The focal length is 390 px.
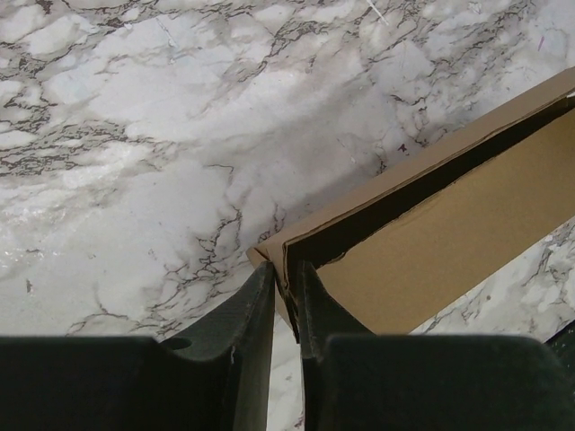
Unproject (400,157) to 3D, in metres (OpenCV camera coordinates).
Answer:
(0.078, -0.040, 0.266)

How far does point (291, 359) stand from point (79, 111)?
0.196 meters

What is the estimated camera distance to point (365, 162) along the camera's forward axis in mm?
259

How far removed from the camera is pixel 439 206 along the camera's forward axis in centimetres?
16.1

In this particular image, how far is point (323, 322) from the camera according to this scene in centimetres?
8.6

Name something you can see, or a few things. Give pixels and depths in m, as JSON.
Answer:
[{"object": "box", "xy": [460, 224], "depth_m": 0.164}]

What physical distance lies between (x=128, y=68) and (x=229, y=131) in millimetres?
63

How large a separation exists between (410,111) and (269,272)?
185mm

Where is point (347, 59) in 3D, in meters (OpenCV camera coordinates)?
(0.039, -0.100, 0.249)

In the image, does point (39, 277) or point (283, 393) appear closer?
point (39, 277)

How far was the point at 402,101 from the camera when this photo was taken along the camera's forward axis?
262mm

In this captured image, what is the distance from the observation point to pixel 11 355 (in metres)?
0.034

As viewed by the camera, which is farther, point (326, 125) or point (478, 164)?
point (326, 125)

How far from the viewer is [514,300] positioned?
30.7 centimetres

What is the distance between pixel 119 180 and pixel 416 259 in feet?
0.537

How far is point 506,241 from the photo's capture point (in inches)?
6.72

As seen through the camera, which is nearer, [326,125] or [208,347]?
[208,347]

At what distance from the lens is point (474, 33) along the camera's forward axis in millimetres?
271
